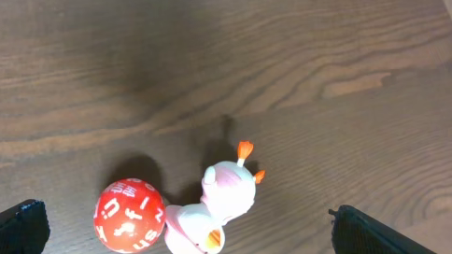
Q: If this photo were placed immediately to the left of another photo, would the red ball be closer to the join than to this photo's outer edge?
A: no
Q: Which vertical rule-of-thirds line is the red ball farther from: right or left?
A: right
